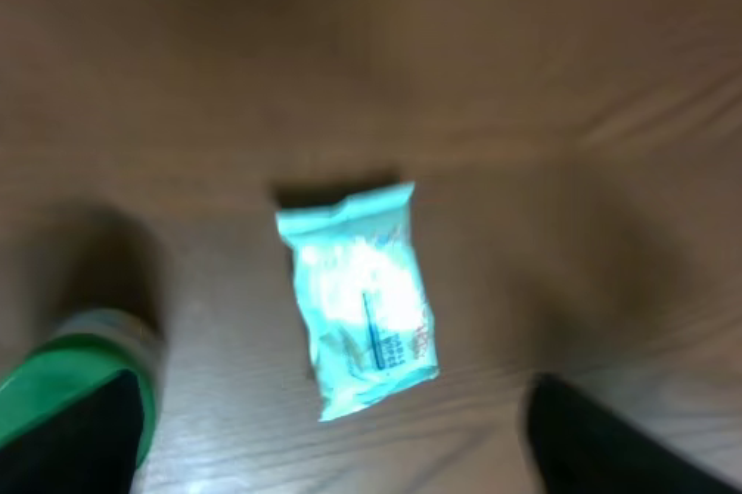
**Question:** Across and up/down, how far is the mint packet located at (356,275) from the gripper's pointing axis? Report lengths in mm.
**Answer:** right by 14 and down by 75

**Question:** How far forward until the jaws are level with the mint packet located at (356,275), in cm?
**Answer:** 16.9

